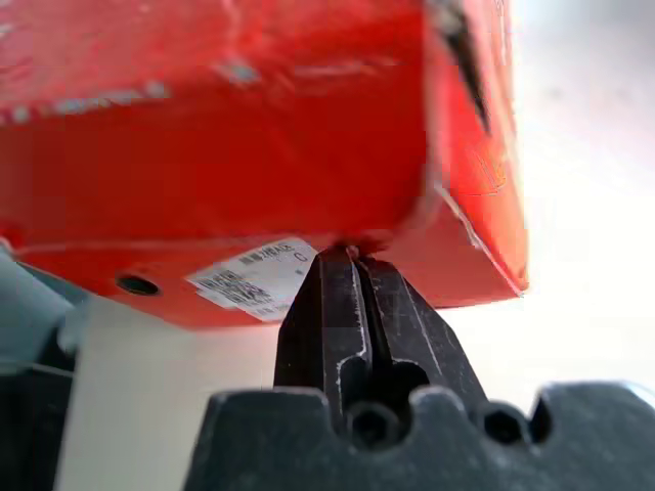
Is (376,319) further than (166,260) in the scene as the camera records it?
No

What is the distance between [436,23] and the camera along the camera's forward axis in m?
0.071

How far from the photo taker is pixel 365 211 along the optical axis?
98 millimetres

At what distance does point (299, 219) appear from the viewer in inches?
4.03

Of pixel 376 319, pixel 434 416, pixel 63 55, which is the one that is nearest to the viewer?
pixel 434 416

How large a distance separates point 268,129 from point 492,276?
0.254 feet

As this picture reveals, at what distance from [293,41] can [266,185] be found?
3.2cm

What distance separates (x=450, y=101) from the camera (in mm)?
89

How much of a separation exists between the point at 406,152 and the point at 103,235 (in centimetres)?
8.6

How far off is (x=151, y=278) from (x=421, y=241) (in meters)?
0.085

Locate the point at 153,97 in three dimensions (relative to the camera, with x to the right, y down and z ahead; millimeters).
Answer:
(-37, -33, 89)

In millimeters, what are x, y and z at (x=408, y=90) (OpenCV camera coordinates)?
(16, -29, 75)

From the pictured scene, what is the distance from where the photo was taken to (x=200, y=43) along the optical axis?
87 mm

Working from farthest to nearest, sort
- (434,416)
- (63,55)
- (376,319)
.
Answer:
(63,55), (376,319), (434,416)

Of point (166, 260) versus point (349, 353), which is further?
point (166, 260)

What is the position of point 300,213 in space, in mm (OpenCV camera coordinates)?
(-5, -8, 100)

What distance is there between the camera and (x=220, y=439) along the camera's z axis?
4.8cm

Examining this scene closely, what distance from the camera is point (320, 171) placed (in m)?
0.090

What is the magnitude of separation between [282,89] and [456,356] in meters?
0.060

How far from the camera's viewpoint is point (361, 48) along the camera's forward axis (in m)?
0.071

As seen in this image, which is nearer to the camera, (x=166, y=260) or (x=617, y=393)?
(x=617, y=393)

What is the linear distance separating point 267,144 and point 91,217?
0.187ft

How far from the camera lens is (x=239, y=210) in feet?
0.334
